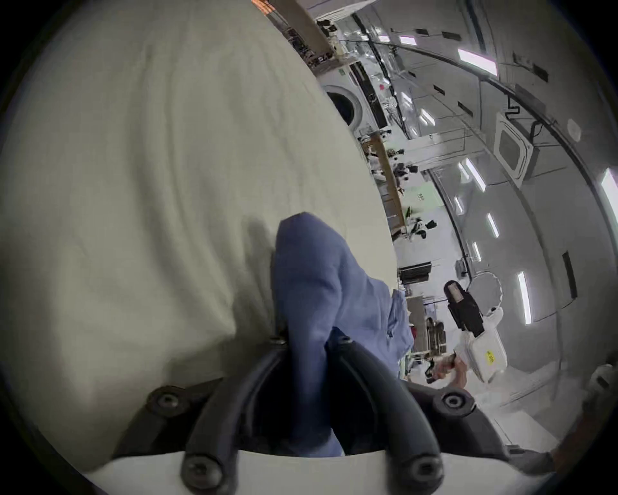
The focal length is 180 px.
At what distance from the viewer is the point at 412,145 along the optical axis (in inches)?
211.77

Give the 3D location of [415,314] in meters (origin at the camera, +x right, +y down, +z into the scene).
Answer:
(2.073, 1.293, 3.065)

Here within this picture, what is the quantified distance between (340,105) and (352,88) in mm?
171

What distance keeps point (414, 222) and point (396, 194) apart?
2.627m

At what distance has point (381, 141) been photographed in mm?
1236

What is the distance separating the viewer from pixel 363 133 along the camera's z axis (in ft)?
4.045

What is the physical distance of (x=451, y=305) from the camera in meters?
0.276

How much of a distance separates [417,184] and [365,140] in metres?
4.754

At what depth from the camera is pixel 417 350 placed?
2.716m

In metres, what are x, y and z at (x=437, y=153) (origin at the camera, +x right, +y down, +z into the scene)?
(4.806, -3.528, 5.158)

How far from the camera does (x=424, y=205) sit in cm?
450.4

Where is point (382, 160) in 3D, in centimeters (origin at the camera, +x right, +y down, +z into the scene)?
(65.4, -78.1, 142.7)

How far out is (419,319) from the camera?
2.956 m

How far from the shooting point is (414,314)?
3076 millimetres

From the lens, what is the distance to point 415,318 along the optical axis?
9.864ft

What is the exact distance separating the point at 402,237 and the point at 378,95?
3.624 metres
